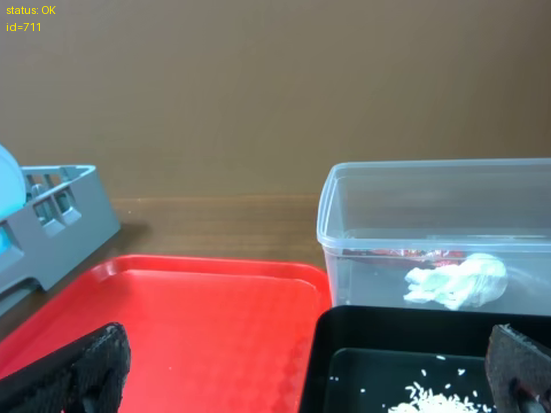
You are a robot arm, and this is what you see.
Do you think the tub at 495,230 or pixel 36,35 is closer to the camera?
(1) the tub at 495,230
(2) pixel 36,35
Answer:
(1)
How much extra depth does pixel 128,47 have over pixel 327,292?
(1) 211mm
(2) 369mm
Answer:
(1)
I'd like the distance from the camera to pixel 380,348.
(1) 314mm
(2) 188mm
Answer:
(1)
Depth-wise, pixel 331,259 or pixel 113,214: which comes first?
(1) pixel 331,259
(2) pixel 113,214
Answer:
(1)
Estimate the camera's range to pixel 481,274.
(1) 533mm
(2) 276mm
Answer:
(2)
